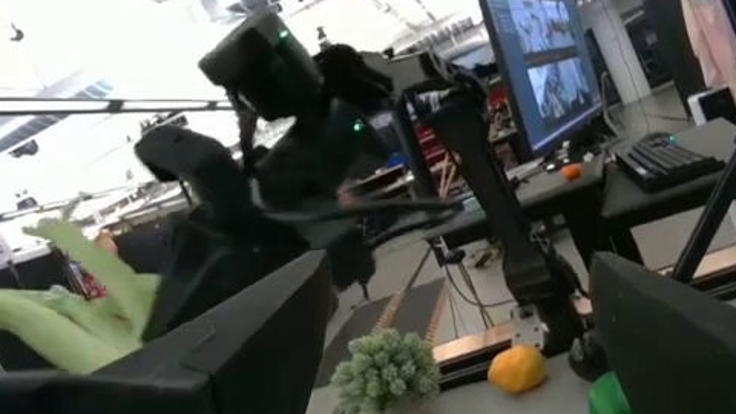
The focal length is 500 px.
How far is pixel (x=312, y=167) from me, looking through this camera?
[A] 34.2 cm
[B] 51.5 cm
[A]
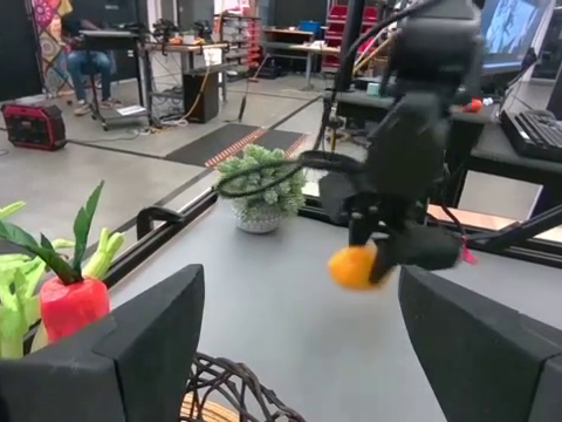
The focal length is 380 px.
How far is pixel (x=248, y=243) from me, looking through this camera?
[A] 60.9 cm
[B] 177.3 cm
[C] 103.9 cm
[A]
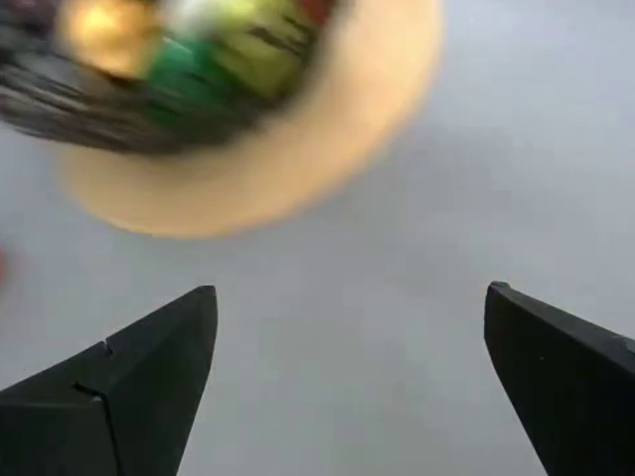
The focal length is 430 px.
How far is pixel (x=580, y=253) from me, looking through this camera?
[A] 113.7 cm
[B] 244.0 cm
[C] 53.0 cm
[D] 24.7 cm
[D]
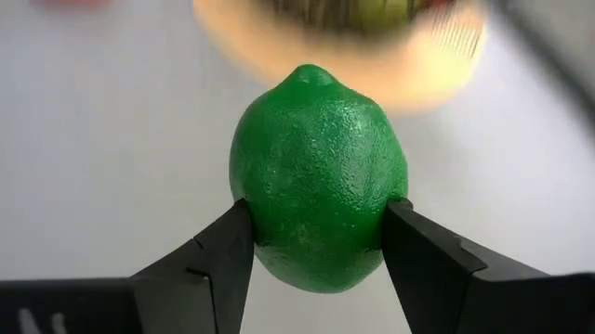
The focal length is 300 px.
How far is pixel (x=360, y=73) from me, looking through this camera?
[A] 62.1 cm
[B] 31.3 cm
[B]
